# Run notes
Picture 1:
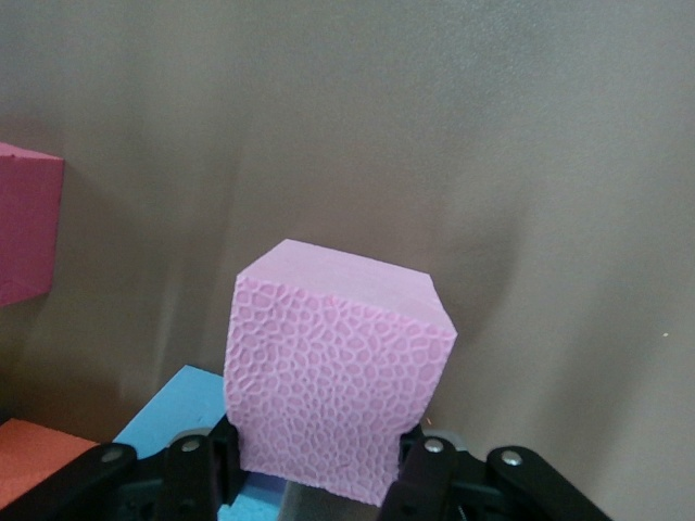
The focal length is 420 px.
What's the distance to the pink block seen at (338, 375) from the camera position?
4.6 inches, roughly.

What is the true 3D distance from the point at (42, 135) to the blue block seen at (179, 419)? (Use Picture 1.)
About 5.1 inches, straight-line.

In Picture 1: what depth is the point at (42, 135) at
Estimated at 6.8 inches.

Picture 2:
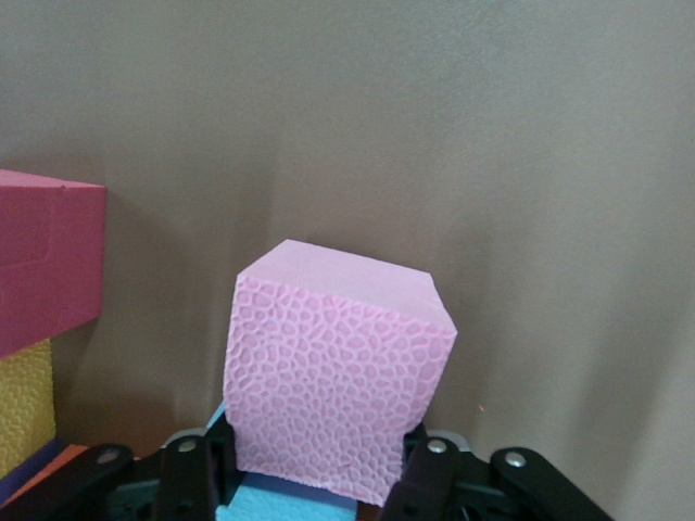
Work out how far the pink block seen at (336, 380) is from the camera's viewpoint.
It's about 4.7 inches away.

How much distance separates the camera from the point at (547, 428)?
That's 7.4 inches.

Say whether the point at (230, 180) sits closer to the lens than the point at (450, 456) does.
No.

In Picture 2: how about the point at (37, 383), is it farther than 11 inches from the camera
No.

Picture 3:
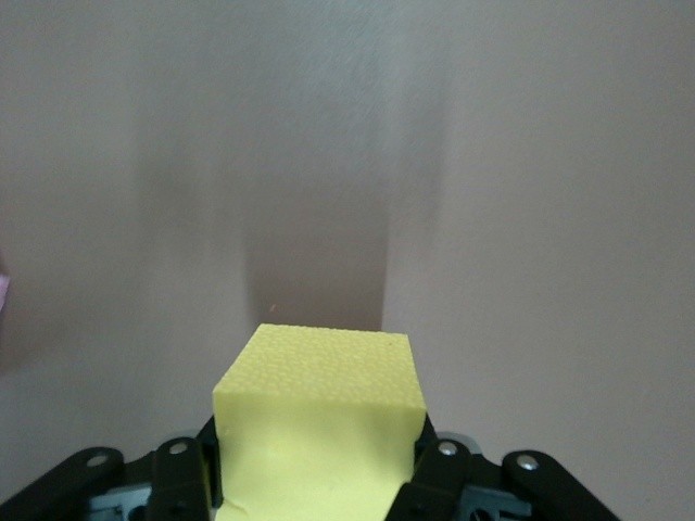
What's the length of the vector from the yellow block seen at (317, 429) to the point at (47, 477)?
Somewhere around 2.6 inches.

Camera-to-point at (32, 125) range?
Approximately 7.7 inches.

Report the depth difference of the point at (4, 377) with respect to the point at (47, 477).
The point at (4, 377) sits 4.5 inches further back.

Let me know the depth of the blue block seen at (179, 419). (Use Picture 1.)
5.9 inches or so.

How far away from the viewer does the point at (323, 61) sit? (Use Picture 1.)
Estimated at 6.2 inches.

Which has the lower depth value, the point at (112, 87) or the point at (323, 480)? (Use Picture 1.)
The point at (323, 480) is closer to the camera.

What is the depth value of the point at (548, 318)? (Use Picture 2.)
It's 7.0 inches away.

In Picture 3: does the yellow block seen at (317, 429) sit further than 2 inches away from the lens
Yes.

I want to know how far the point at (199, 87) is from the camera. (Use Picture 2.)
Estimated at 6.7 inches.

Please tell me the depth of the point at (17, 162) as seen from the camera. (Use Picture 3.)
Its depth is about 7.8 inches.

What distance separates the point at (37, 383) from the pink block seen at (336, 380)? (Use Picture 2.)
The distance is about 6.2 inches.

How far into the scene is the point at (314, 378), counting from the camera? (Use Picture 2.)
Depth: 4.7 inches.

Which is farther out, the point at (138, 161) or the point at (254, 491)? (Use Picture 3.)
The point at (138, 161) is the more distant one.

